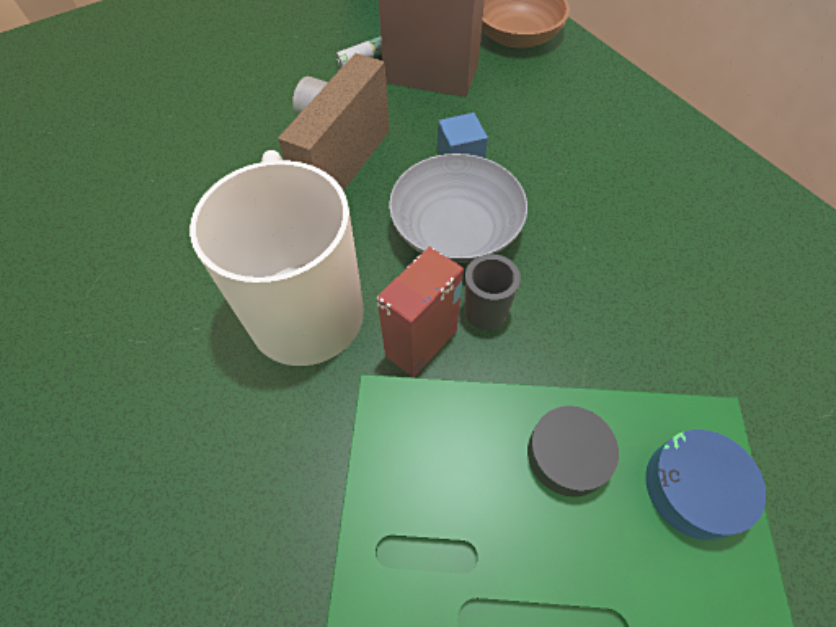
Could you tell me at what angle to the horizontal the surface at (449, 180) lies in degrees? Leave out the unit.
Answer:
45
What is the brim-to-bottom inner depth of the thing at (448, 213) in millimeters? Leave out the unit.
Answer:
24
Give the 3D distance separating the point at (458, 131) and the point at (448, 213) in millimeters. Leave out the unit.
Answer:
62
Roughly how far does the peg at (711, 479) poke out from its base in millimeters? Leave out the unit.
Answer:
14
